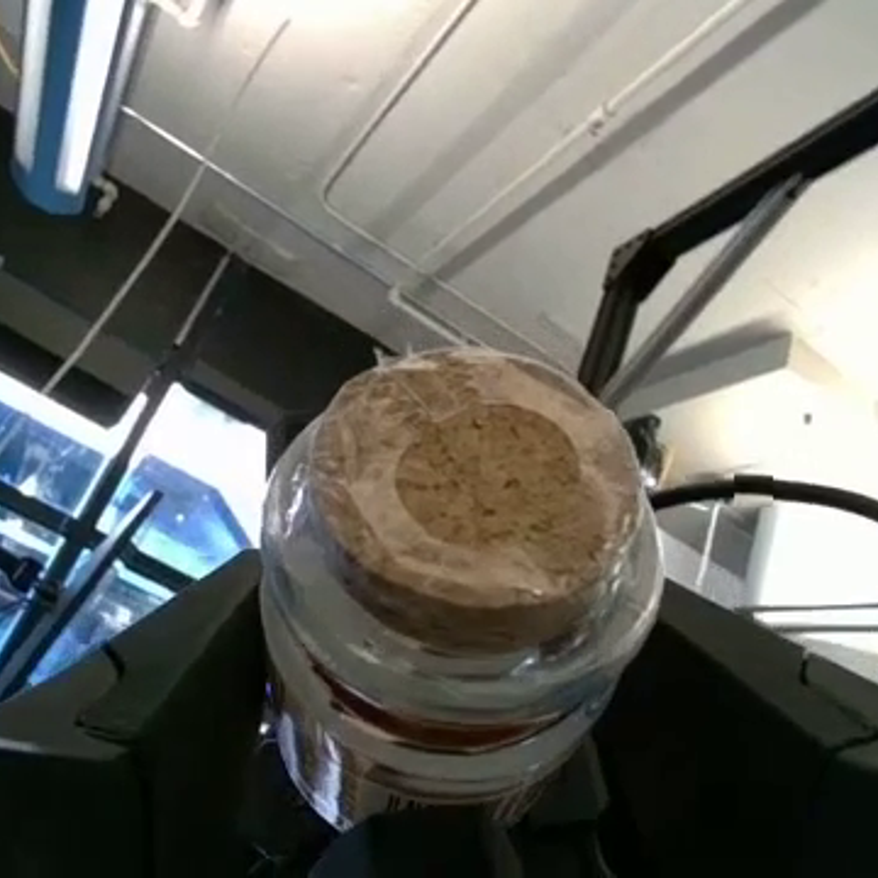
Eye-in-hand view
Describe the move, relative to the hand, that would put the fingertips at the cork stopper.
right 0.2 centimetres, up 2.7 centimetres, back 2.8 centimetres
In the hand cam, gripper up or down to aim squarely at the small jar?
up
